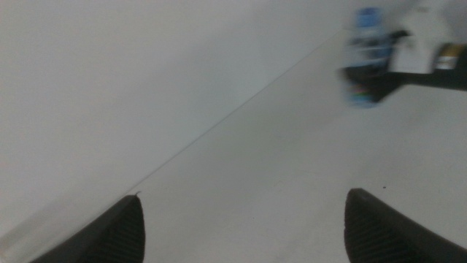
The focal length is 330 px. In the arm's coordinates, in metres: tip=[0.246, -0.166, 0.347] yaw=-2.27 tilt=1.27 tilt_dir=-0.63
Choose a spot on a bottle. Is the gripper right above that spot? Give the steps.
Bottle: at (364, 55)
Going straight down, the gripper lands: below the image
Offset right in the image: about 0.156 m
Offset up in the image: about 0.363 m
Image right, in the arm's axes = (cos(yaw), sin(yaw)) = (cos(-2.27), sin(-2.27)) = (-0.644, -0.765)
Image up, in the arm's axes = (-sin(yaw), cos(yaw)) = (0.765, -0.644)
Move = offset right * image right + offset up * image up = 0.156 * (-0.644, -0.765) + 0.363 * (0.765, -0.644) = (0.177, -0.353) m
Goal = tip + move = (0.246, -0.166) + (0.177, -0.353) = (0.423, -0.519) m
Distance to move = sqrt(0.177^2 + (-0.353)^2) = 0.395 m
Lined up (within 0.02 m)? 0.395 >= 0.02, so no
